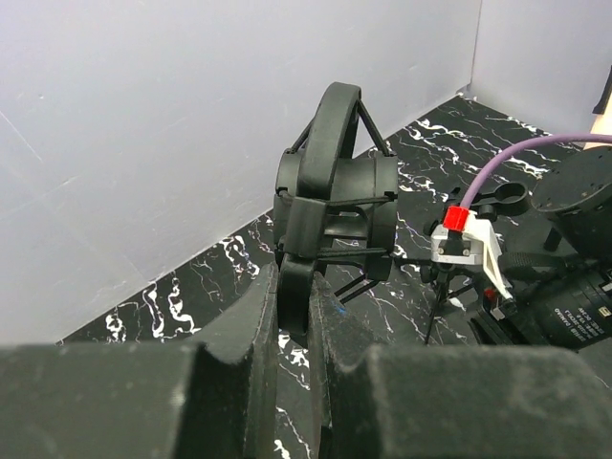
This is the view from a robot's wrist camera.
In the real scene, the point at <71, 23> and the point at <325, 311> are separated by 18.8 inches, point to point.
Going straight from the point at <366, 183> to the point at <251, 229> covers 22.6 inches.
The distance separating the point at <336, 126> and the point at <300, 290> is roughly 2.1 inches.
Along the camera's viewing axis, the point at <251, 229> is 27.4 inches out.
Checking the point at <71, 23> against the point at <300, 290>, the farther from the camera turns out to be the point at <71, 23>.
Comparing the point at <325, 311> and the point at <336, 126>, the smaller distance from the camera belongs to the point at <325, 311>.
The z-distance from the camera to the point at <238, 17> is 19.7 inches.
